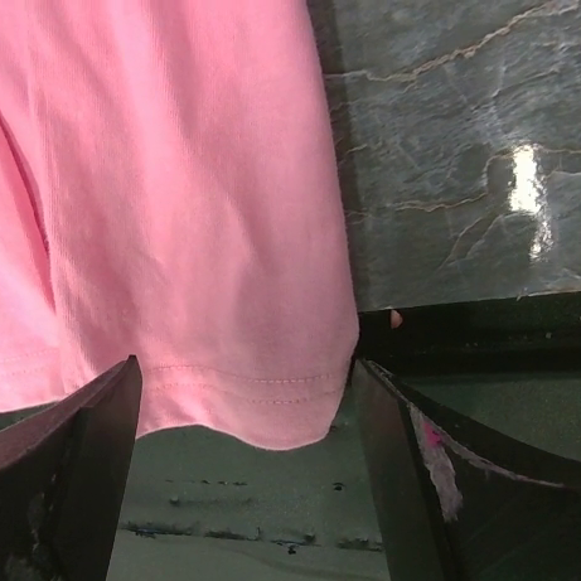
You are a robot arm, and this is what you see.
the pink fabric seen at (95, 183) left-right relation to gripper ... left
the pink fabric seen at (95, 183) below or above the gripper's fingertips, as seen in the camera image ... above
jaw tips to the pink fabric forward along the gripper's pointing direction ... 47 millimeters
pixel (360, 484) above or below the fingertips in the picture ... below
